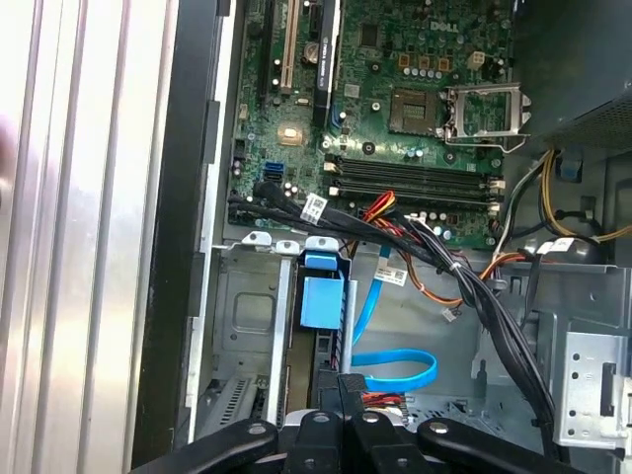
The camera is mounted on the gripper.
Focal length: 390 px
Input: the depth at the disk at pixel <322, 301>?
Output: About 0.206 m from the camera.
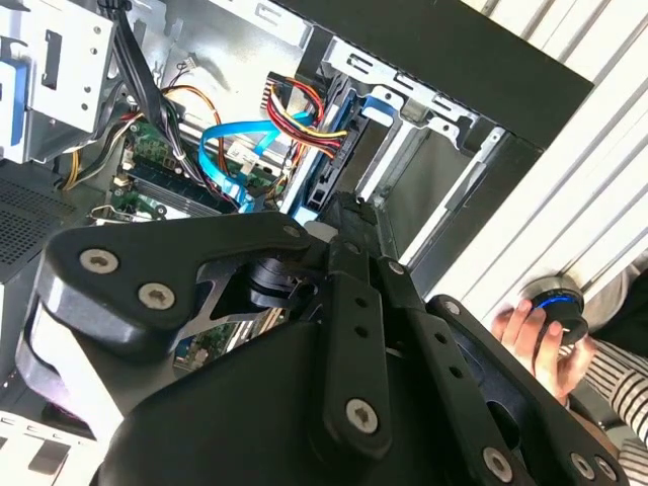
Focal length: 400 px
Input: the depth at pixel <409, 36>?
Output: About 0.177 m from the camera.
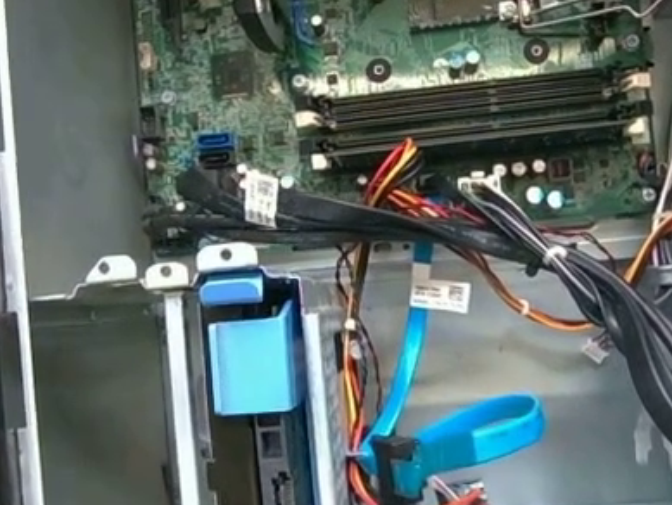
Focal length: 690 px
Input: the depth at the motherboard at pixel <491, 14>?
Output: About 0.326 m from the camera.
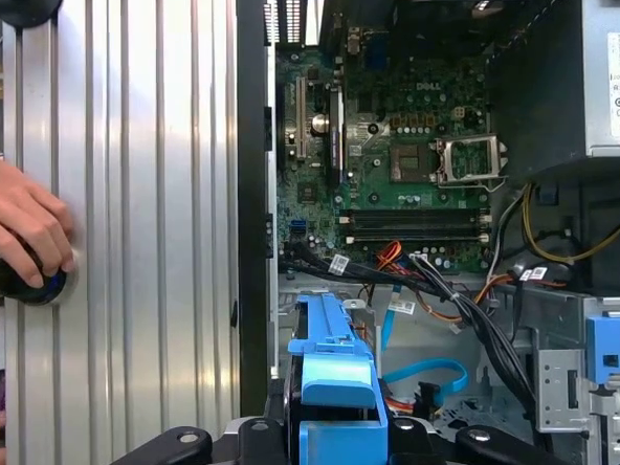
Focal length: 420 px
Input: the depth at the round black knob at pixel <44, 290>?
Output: About 0.418 m from the camera.
